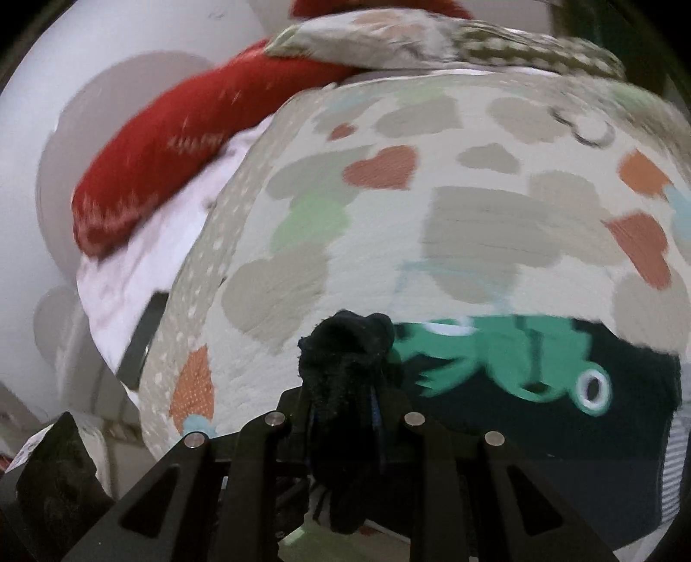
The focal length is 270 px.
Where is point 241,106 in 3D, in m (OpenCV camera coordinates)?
(-0.222, -0.428, 0.454)

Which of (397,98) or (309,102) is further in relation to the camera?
(309,102)

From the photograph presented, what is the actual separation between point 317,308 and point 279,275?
0.061 m

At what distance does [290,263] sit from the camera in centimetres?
25.4

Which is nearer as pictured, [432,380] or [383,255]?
[432,380]

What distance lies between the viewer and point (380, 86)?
1.267 ft

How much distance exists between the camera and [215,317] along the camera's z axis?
26.1 cm

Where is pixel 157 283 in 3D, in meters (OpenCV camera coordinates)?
(-0.297, -0.023, 0.358)

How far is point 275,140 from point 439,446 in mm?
486

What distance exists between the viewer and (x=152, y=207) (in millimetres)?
546

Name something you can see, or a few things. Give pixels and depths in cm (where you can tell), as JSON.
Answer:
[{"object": "red pillow", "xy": [172, 143], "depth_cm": 44.2}, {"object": "patterned pillow", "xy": [432, 39]}, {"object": "pants", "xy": [345, 346], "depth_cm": 10.9}]

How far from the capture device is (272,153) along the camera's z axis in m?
0.382

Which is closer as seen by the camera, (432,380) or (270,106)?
(432,380)

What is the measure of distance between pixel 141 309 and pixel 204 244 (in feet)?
0.542

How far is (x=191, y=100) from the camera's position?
0.407 m

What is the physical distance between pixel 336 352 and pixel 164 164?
0.645 metres

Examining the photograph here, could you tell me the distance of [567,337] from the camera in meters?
0.126

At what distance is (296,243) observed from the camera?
10.36 inches
